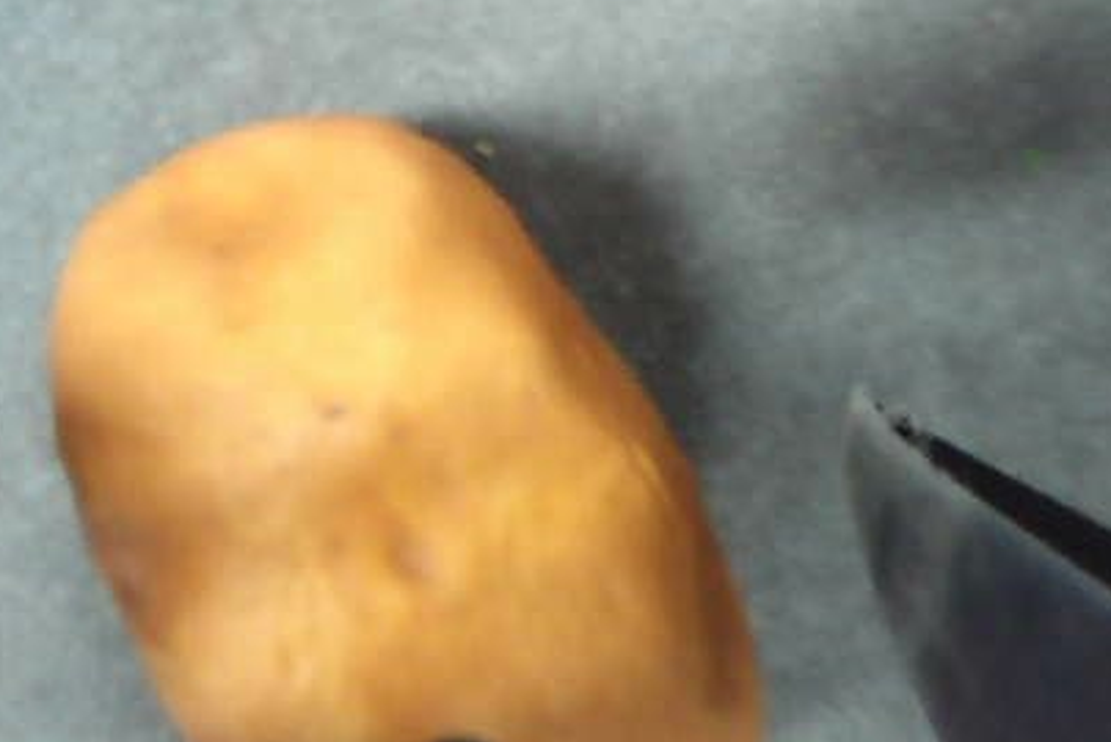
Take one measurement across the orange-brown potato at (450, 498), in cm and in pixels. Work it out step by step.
Actual size ≈ 5.2 cm
Opposite edges: (139, 644), (651, 405)
Size in pixels = sqrt((651 - 139)^2 + (644 - 405)^2) = 565 px
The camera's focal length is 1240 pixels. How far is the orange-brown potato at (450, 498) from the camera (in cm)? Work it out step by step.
Distance = focal length * actual size / size in pixels = 1240 * 5.2 / 565 = 11.4 cm
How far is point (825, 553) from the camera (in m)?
0.166
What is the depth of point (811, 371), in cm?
16.4
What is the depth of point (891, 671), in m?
0.168
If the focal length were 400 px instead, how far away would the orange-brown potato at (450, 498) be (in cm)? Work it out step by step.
Distance = focal length * actual size / size in pixels = 400 * 5.2 / 565 = 3.7 cm
